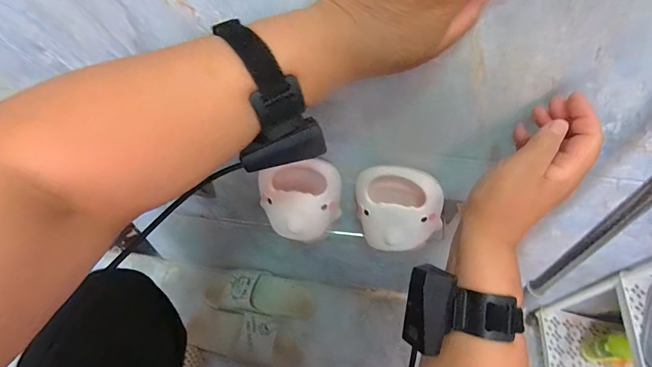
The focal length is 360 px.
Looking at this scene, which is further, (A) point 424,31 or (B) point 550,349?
(B) point 550,349

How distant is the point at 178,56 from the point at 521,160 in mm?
275

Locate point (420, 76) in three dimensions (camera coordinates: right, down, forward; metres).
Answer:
(0.093, -0.106, 0.354)

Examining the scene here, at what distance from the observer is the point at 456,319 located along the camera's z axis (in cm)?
30.4

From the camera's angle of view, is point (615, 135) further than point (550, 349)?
No

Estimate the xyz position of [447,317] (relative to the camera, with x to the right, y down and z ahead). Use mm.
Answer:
(100, 110, 296)

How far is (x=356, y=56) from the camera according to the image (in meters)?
0.26

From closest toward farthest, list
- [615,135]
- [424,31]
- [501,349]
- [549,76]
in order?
[424,31] < [501,349] < [549,76] < [615,135]

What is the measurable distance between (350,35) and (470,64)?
0.467 feet

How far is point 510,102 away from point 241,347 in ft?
2.29

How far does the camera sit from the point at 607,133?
1.268 ft

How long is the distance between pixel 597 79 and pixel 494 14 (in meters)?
0.13

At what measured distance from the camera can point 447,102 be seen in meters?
0.38

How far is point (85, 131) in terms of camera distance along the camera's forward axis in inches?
7.66

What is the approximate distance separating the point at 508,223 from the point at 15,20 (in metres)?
0.50

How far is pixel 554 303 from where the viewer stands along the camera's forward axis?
835 millimetres

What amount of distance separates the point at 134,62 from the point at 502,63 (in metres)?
0.30

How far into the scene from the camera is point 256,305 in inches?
34.42

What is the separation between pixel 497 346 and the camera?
0.947 ft

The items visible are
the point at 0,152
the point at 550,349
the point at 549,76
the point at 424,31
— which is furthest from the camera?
the point at 550,349

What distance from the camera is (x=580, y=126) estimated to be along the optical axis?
1.011ft

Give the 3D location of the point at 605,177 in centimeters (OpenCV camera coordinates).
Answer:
(34.0, -0.7, 43.8)

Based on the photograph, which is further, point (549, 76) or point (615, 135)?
point (615, 135)
